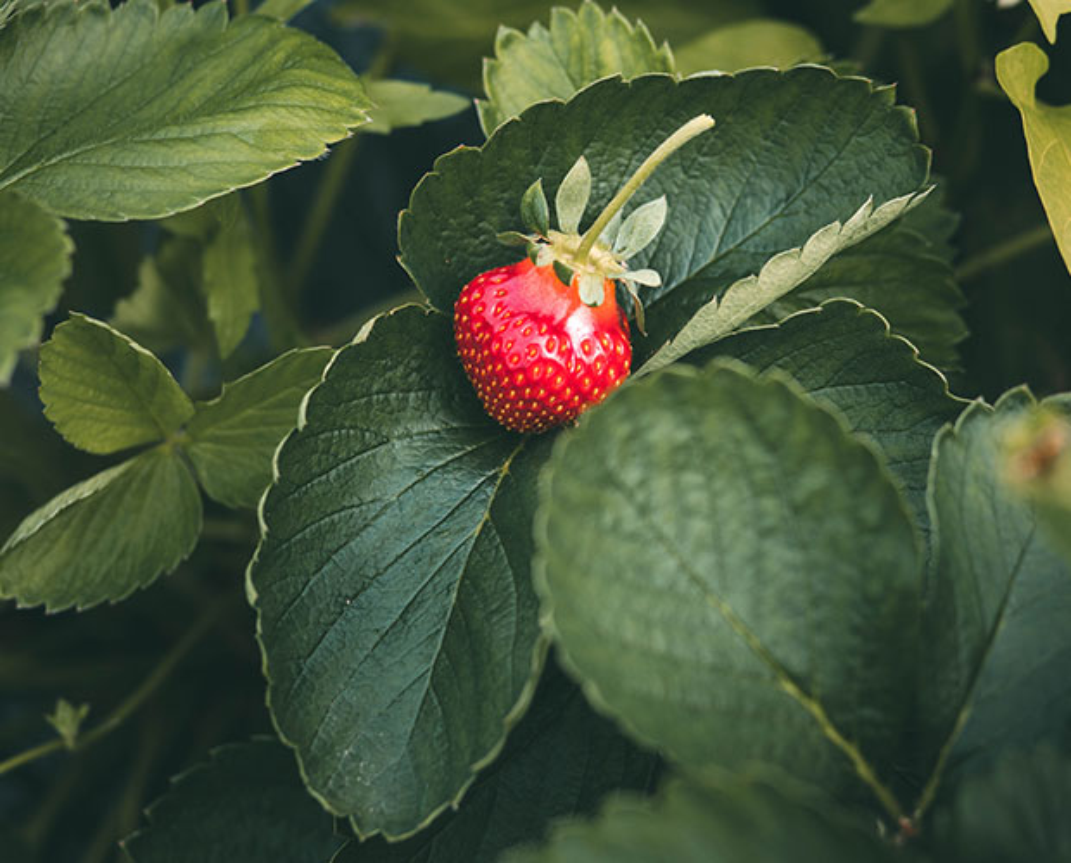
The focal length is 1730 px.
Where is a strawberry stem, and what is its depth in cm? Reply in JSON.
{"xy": [641, 180], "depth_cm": 24.0}
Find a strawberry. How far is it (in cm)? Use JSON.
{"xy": [562, 301], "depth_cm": 25.5}
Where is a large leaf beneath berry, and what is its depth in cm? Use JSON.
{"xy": [396, 577], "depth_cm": 24.3}
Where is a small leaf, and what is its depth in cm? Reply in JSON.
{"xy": [735, 577], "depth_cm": 20.4}
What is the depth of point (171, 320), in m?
0.351
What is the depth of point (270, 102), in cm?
26.5
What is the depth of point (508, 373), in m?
0.251
